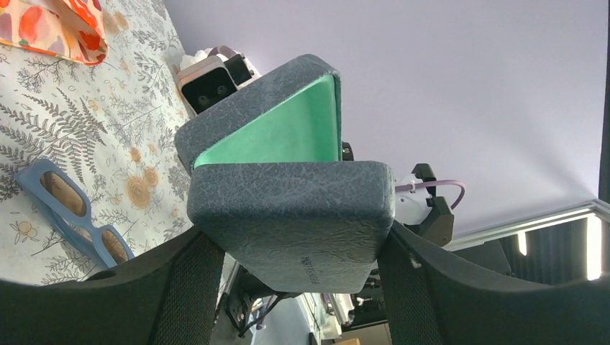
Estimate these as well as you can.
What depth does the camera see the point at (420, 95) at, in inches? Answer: 30.6
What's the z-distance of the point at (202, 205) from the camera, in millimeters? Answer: 91
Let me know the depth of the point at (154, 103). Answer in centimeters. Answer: 51.6
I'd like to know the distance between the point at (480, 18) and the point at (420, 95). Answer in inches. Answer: 8.2
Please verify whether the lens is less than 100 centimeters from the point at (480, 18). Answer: yes
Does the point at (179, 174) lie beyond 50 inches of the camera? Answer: no
